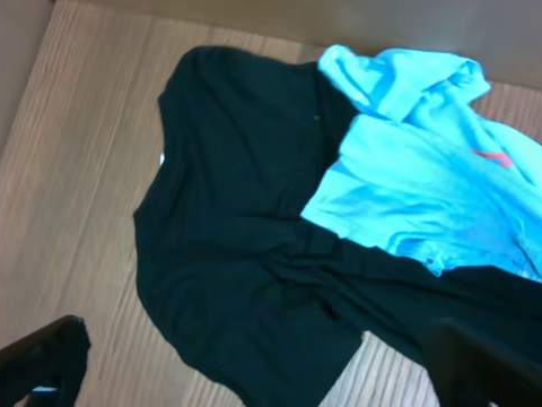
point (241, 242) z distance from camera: 41.9 centimeters
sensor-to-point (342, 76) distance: 40.5 centimeters
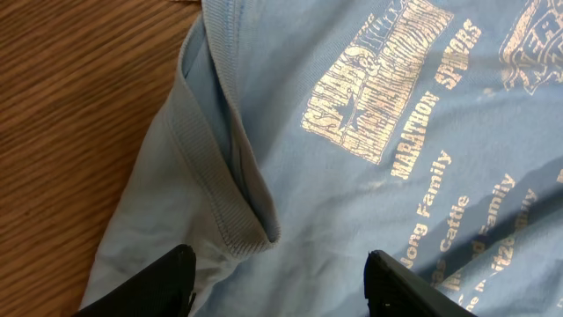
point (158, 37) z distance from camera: 13.8 centimeters
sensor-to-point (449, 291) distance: 16.9 centimeters
